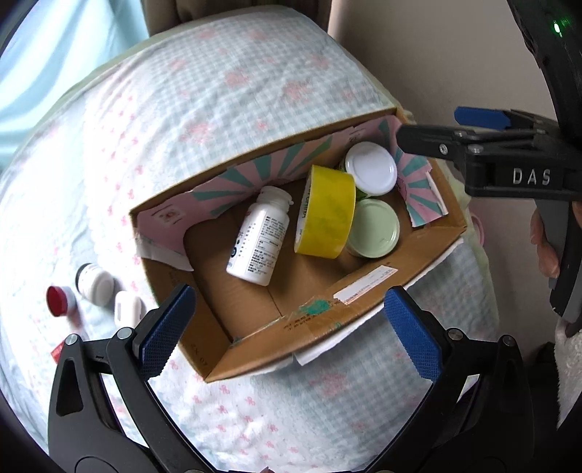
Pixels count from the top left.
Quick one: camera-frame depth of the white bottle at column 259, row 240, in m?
0.230
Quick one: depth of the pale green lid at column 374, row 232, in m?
0.240
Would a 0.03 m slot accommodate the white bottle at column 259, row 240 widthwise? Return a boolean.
false
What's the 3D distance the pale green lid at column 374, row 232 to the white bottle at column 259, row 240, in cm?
12.8
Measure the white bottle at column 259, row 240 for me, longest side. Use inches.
4.2
